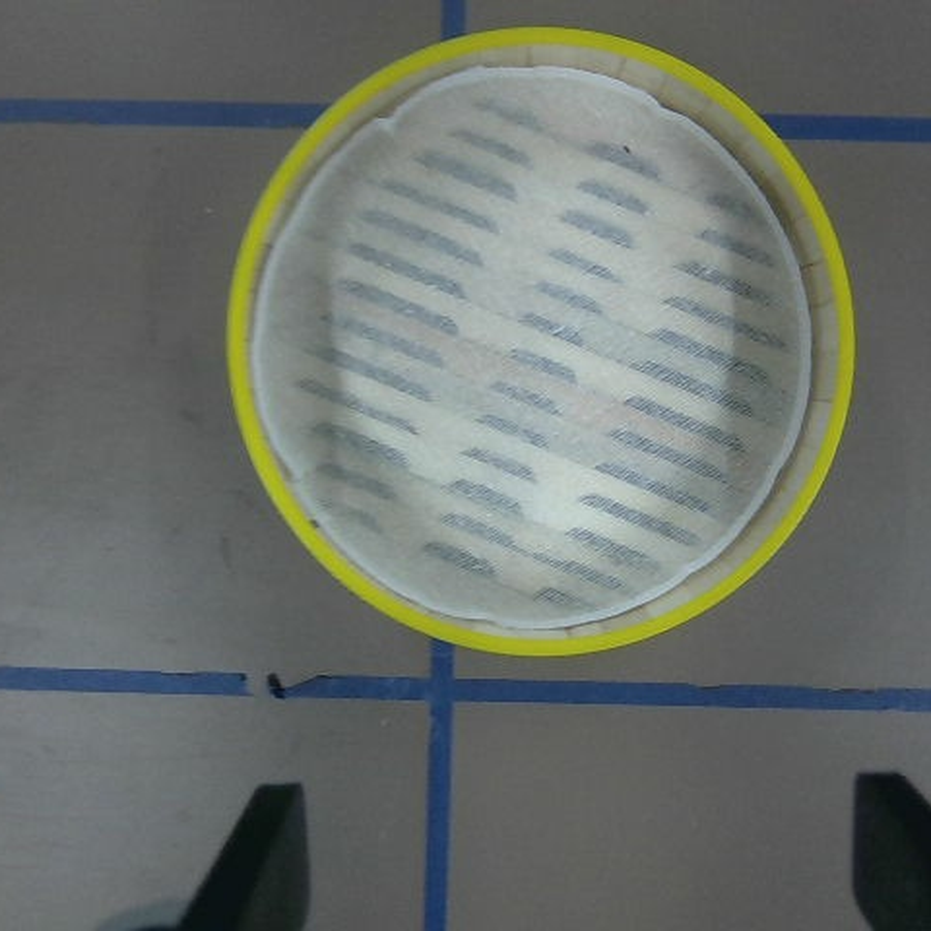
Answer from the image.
how far in front of the tool tip is the tray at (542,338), along the approach
Tell me briefly. Answer: Around 19.8 cm forward.
Given the wrist camera frame, should the end effector be moved up or down to point directly at the tray? Answer in a sentence. Answer: Nudge it up.
